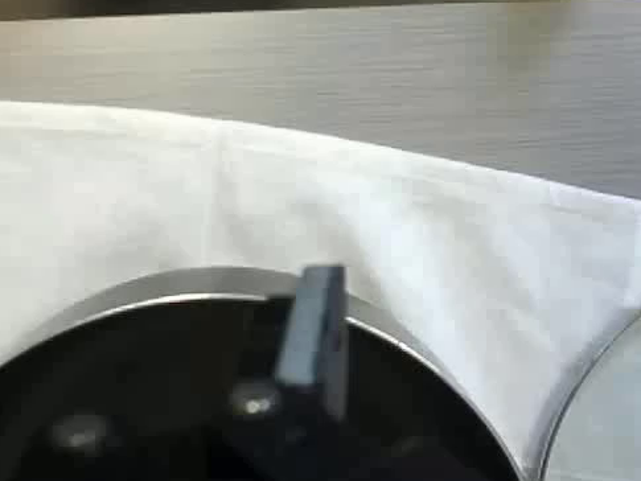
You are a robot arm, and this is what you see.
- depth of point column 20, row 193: 0.45 m
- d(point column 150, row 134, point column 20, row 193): 0.06 m
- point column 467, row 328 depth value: 0.46 m
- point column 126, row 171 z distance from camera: 0.45 m
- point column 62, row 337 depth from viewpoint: 0.35 m
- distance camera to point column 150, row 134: 0.45 m
